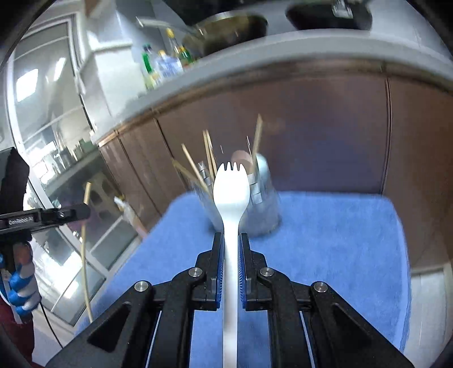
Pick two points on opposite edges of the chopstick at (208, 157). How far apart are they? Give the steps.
Real span ≈ 9.6 cm
Endpoints: (204, 130), (213, 180)
Span in pixels = √((213 - 204)² + (180 - 130)²) = 51 px
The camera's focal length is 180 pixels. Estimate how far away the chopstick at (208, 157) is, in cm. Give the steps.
Depth = focal length × real span / span in pixels = 180 × 9.6 / 51 = 33.9 cm
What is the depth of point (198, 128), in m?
0.40
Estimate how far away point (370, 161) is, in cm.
27.1
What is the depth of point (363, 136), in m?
0.25
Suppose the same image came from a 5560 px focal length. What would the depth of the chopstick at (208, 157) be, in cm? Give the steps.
Depth = focal length × real span / span in pixels = 5560 × 9.6 / 51 = 1046.6 cm
